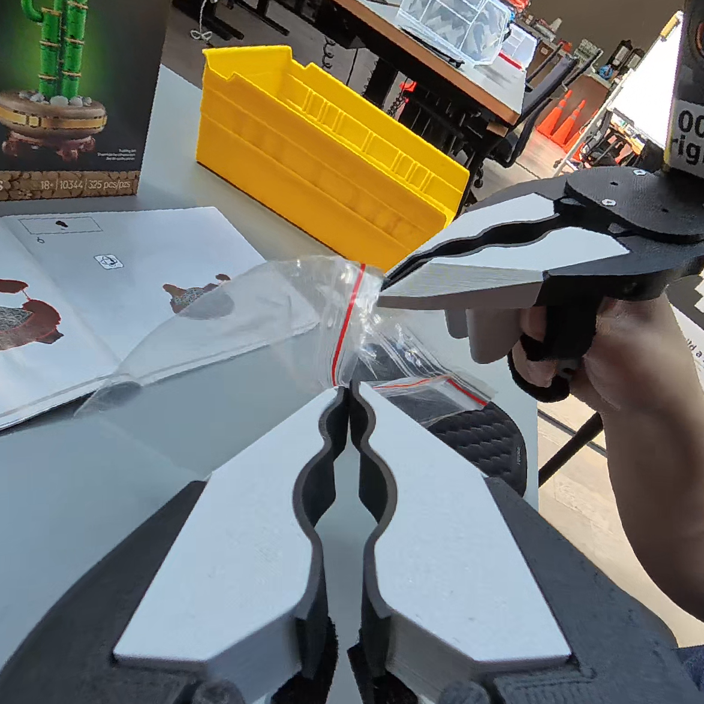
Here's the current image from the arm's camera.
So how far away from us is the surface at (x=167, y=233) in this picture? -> 451 mm
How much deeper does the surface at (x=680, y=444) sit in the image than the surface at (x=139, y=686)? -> 237 mm
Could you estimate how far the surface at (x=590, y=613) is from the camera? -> 64 mm
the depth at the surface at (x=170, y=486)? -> 271 mm
